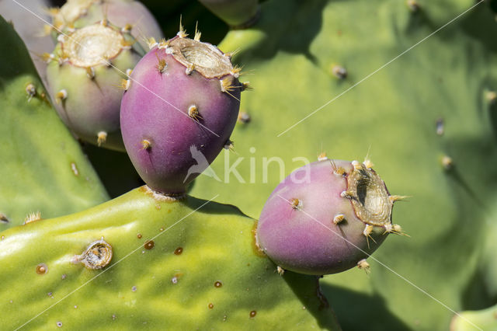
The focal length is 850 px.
Input: Is the cactus fruit at x=179, y=110 out past 20 cm from the camera?
Output: Yes.
Input: I want to know how far the green prickly pear fruit at x=92, y=81 is from the camera. Answer in cm.
Output: 39.3 cm.
Input: What's the range from the camera to the surface at x=143, y=29 (cm)?
Output: 45.8 cm.
Input: quick q: the surface at x=300, y=57 under 67 cm from the cam?
Output: Yes.
Input: Checking: how far is the surface at x=45, y=155 from the green prickly pear fruit at x=92, y=81 (cm)?
Output: 4.2 cm.
Input: Can you tell me which is farther away, the surface at x=45, y=155 or the surface at x=353, y=110?
Output: The surface at x=353, y=110.
